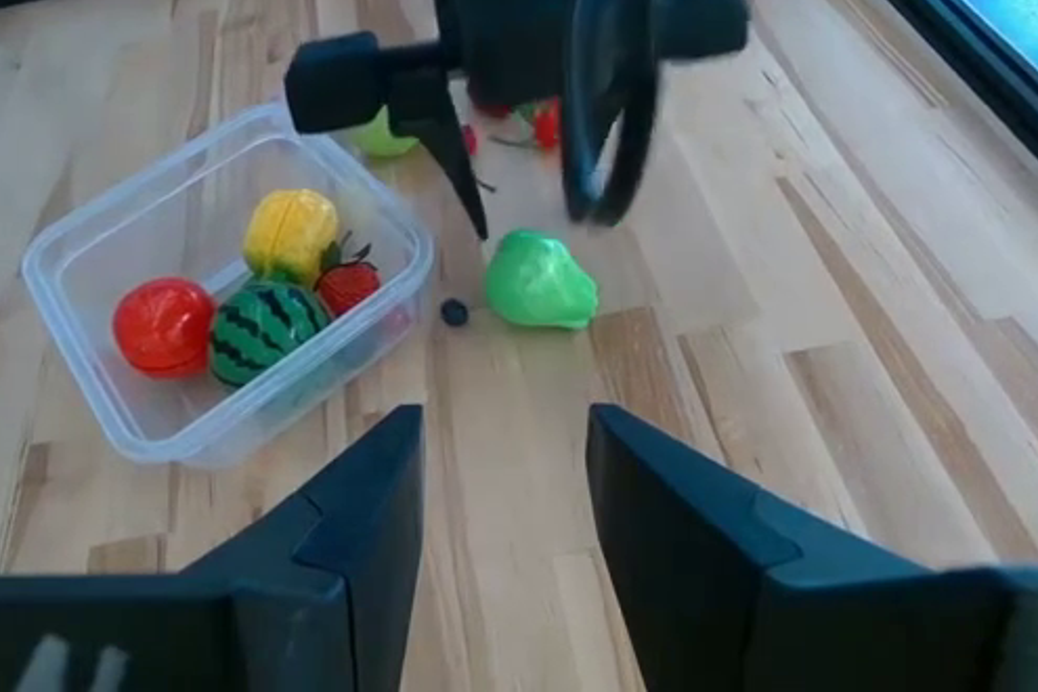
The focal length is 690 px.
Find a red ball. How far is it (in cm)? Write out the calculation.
Location: (160, 326)
Edge pixels: (163, 277), (163, 378)
Span in the image = 378 − 277 = 101 px
True span ≈ 5.2 cm
Distance from the camera = focal length × true span / span in the image = 690 × 5.2 / 101 = 35.5 cm
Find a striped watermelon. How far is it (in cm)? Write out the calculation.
Location: (265, 330)
Edge pixels: (210, 362), (305, 289)
Span in the image = √((305 − 210)² + (362 − 289)²) = 120 px
True span ≈ 5.9 cm
Distance from the camera = focal length × true span / span in the image = 690 × 5.9 / 120 = 33.9 cm
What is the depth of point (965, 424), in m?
0.311
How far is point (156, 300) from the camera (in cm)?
34.6
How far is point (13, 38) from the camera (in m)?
0.613
